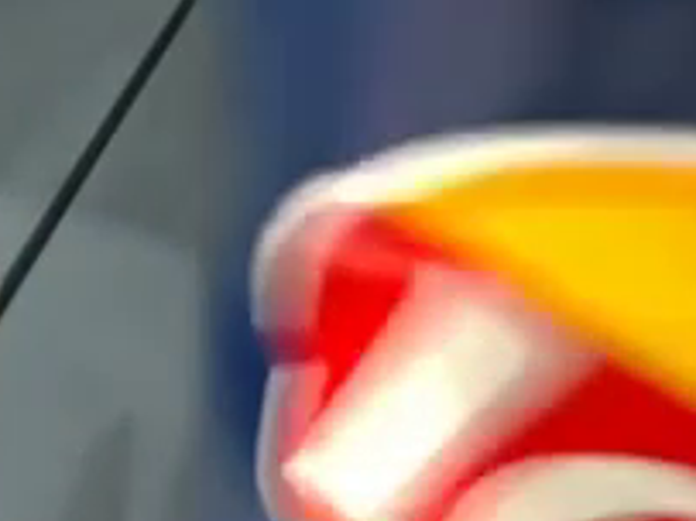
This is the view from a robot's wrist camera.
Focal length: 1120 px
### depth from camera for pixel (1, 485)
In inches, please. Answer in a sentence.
In this image, the depth of pixel (1, 485) is roughly 8.6 inches.

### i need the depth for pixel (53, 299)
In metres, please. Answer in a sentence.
The z-distance from the camera to pixel (53, 299) is 0.247 metres.

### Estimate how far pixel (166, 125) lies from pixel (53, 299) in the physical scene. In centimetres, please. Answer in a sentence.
Measured in 3D, the distance from pixel (53, 299) to pixel (166, 125) is 6.2 centimetres.

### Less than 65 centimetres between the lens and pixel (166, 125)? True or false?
true

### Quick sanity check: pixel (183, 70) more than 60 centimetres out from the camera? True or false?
false

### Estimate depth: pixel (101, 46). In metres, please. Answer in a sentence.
In this image, the depth of pixel (101, 46) is roughly 0.301 metres.

